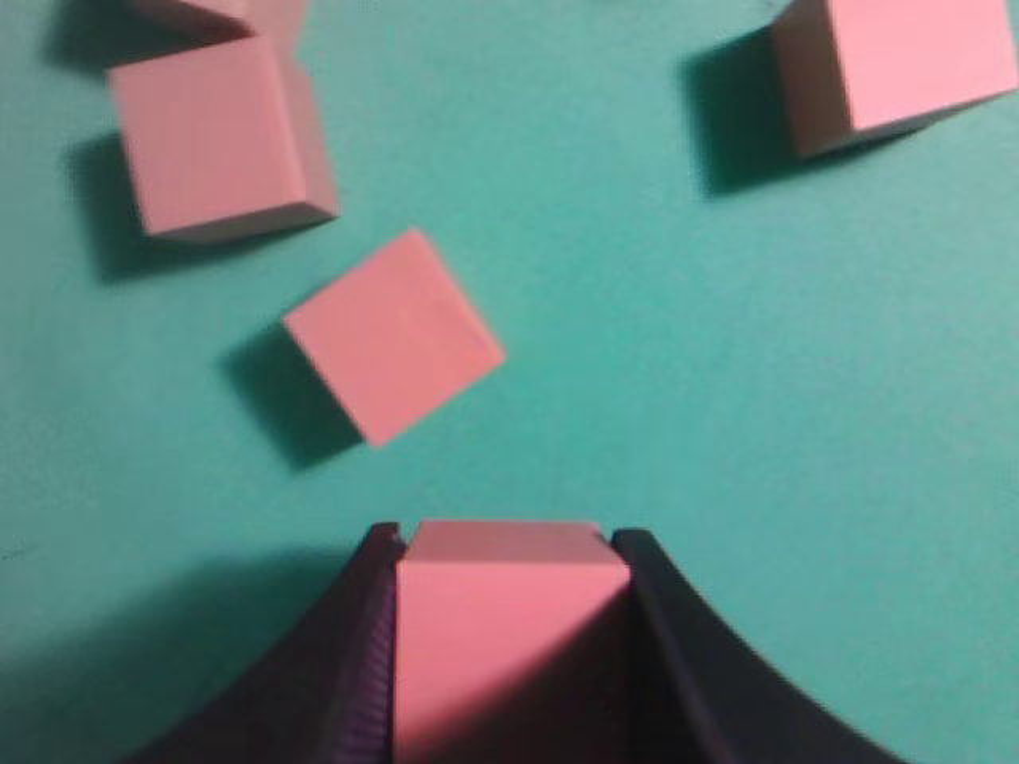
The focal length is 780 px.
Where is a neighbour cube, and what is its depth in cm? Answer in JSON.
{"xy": [225, 142], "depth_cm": 14.1}
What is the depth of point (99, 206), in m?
0.171
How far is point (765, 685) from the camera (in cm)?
7.8
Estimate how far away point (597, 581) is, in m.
0.101
